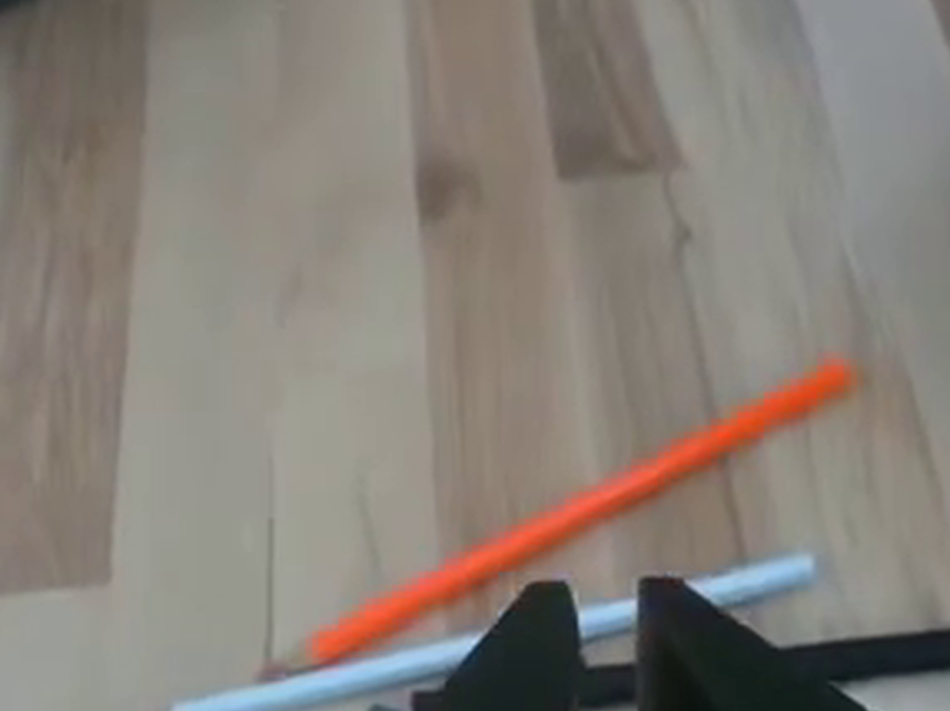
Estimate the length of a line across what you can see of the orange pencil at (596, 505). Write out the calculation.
Real span ≈ 17.4 cm
Edge pixels: (271, 677), (853, 370)
Span in the image = √((853 − 271)² + (677 − 370)²) = 658 px
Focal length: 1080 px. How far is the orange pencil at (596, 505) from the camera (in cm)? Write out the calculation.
Distance from the camera = focal length × real span ÷ span in the image = 1080 × 17.4 ÷ 658 = 28.6 cm
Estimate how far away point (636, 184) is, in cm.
33.2
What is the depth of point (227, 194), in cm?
33.9
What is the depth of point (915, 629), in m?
0.266
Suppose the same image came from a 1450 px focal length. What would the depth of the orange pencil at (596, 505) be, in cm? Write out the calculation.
Distance from the camera = focal length × real span ÷ span in the image = 1450 × 17.4 ÷ 658 = 38.3 cm
